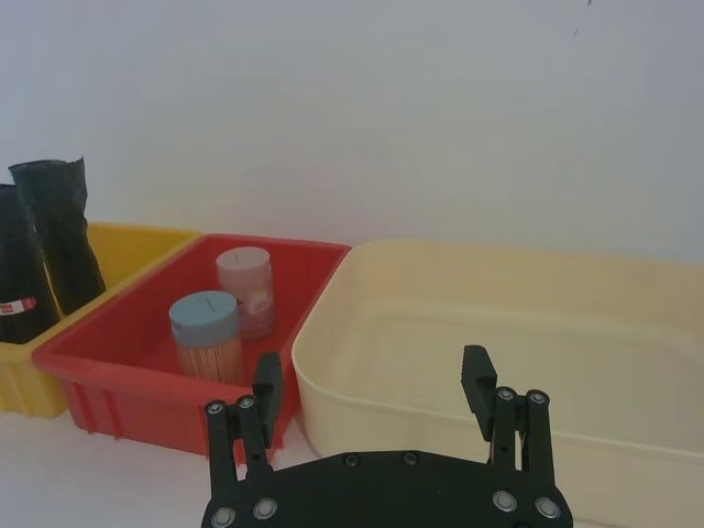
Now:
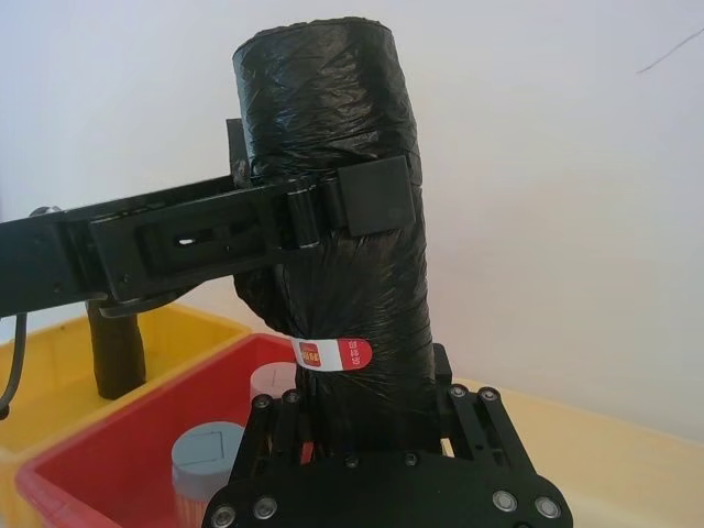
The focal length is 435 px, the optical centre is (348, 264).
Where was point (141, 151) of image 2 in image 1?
[44, 67]
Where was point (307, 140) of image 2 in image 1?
moved
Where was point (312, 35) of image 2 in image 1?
moved
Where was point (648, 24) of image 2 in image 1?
out of view
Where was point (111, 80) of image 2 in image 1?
out of view
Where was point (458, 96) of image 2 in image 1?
out of view
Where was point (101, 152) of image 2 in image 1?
out of view
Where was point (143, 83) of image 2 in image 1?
out of view
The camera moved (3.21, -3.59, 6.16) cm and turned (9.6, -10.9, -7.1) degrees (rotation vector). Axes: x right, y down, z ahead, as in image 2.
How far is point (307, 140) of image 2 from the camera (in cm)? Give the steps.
In image 1: it moved, so can't triangulate
Depth by eye: about 11.1 cm
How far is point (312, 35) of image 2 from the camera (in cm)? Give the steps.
In image 1: it moved, so can't triangulate
Depth by eye: about 10.2 cm
